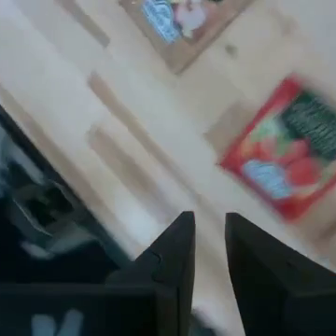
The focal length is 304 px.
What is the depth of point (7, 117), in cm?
30.9
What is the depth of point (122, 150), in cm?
25.3
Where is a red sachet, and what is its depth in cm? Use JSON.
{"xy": [301, 150], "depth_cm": 18.6}
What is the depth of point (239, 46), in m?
0.185
